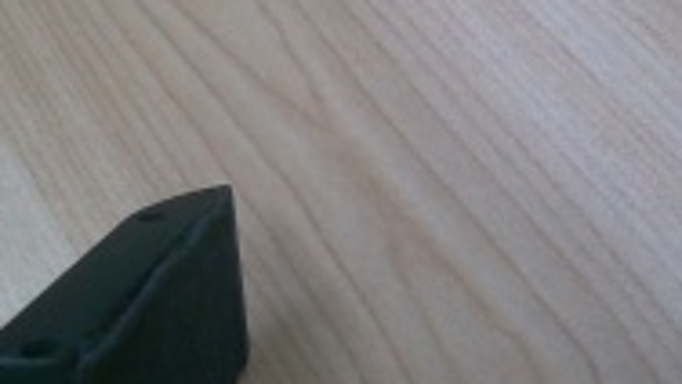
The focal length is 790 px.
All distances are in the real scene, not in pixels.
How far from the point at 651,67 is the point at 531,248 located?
36 mm

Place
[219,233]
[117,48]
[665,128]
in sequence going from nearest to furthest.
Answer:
[219,233] < [665,128] < [117,48]

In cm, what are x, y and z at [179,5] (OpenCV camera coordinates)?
(-2.6, -3.1, 13.5)

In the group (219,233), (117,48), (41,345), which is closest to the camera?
(41,345)

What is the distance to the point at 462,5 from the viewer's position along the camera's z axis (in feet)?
0.41

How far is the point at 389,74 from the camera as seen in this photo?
0.401 ft

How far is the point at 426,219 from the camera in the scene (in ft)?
0.36

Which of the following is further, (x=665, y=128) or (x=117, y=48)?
(x=117, y=48)

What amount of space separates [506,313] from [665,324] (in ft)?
0.07

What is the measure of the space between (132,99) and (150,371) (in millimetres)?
64

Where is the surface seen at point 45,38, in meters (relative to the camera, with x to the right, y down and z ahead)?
(-0.046, -0.025, 0.135)

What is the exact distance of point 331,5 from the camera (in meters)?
0.13

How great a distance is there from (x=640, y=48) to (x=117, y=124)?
0.08 m

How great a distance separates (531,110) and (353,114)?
0.03 metres

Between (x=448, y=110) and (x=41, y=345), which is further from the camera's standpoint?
(x=448, y=110)

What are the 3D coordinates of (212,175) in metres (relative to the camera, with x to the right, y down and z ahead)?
(-0.018, -0.002, 0.119)

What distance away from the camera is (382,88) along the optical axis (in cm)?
12.1

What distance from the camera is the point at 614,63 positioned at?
0.12 m

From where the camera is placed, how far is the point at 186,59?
0.13 m

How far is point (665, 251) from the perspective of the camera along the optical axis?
10.2 centimetres

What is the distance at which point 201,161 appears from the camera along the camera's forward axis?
0.394ft

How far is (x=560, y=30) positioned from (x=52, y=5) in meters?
0.08

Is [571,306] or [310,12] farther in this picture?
[310,12]
